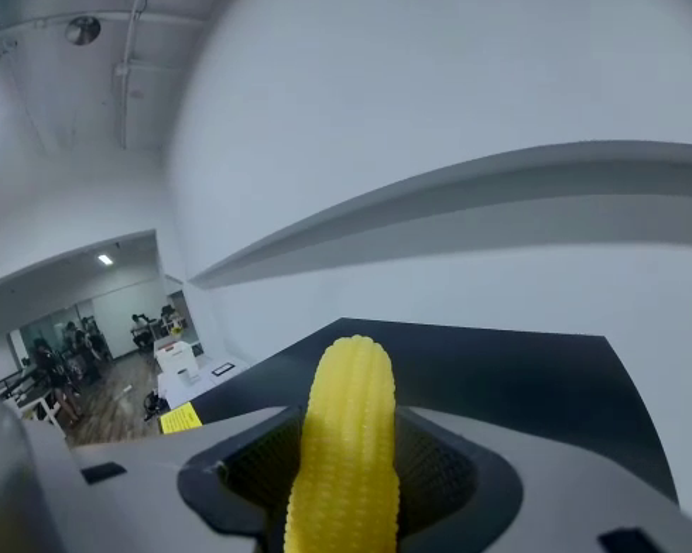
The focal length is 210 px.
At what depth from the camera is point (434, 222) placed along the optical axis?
0.490 meters

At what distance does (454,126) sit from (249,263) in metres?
1.113

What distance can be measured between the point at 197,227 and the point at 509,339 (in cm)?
160.5

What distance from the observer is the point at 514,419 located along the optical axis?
0.120m

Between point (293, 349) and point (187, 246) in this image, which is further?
point (187, 246)

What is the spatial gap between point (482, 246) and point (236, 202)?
82.7 centimetres

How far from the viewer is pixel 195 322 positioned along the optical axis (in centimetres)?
199.4

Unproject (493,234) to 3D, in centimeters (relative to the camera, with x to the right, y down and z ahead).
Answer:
(31.6, -9.7, 41.0)

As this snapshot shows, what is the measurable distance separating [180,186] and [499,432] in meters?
2.027

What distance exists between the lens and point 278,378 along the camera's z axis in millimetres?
242

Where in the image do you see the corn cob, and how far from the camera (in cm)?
[342,481], 7.6 cm

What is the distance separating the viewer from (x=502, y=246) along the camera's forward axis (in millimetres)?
402

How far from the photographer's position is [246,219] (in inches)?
29.28

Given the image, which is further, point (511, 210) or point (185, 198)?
point (185, 198)

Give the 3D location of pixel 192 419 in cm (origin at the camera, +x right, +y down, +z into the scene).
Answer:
(-16.8, 14.9, 17.0)

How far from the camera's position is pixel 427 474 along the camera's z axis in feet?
0.203

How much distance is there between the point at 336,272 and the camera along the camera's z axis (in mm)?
725

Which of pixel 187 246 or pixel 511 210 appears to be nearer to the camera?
pixel 511 210
